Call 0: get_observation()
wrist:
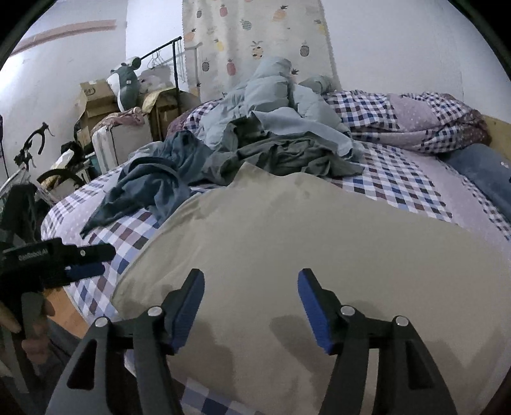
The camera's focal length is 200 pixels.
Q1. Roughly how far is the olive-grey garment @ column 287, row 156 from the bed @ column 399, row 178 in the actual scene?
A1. approx. 31.3 cm

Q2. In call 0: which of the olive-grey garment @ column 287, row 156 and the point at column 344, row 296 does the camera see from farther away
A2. the olive-grey garment @ column 287, row 156

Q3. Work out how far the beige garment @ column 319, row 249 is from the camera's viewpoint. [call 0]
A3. approx. 21.3 cm

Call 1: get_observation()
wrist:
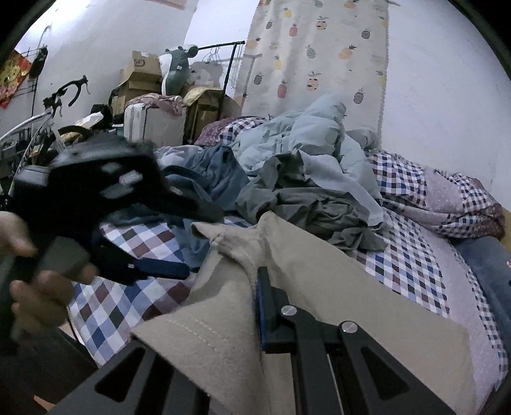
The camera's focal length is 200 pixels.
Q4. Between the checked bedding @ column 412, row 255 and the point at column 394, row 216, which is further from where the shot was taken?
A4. the point at column 394, row 216

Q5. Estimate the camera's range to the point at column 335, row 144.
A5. approx. 61.9 cm

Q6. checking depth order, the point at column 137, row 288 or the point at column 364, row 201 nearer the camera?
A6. the point at column 137, row 288

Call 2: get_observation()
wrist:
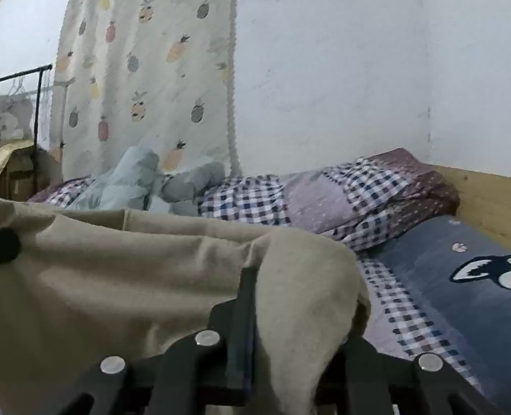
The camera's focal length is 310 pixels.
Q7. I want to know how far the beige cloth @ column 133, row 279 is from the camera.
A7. approx. 13.3 cm

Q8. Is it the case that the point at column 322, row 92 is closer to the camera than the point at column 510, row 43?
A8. no

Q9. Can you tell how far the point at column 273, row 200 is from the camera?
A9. approx. 115.8 cm

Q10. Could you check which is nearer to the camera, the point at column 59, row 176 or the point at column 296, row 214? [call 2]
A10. the point at column 296, row 214

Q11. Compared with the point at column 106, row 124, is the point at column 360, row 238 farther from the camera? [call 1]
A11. no

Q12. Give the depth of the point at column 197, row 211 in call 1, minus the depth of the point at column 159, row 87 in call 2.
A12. -138.1 cm

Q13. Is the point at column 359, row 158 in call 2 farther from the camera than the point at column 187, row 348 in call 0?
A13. yes

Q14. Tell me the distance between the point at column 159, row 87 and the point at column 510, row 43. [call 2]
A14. approx. 164.7 cm

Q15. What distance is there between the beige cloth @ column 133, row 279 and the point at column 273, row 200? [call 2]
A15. approx. 103.4 cm

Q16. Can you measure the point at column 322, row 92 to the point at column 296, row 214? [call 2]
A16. approx. 73.2 cm

